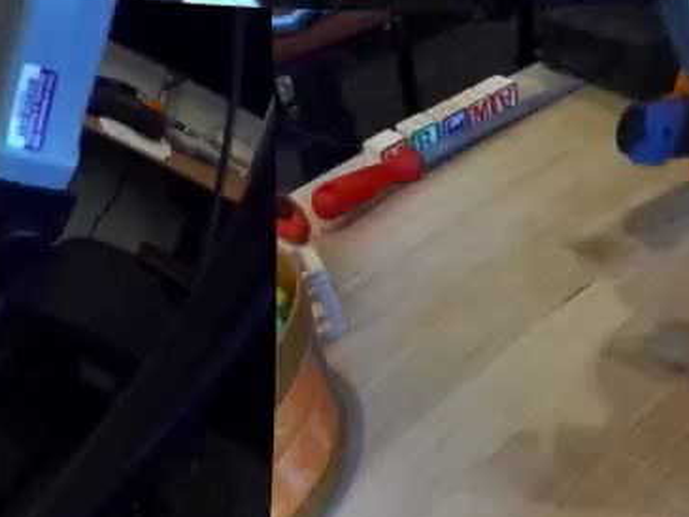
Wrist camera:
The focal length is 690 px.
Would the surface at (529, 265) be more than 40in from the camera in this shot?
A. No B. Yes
A
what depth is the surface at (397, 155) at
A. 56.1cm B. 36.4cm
A
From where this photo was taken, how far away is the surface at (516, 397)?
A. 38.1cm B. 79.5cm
A
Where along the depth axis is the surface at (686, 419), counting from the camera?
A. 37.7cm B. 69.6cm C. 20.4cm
A
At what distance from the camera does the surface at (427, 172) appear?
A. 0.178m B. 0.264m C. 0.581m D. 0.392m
C
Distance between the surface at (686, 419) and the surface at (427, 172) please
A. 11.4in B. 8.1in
A
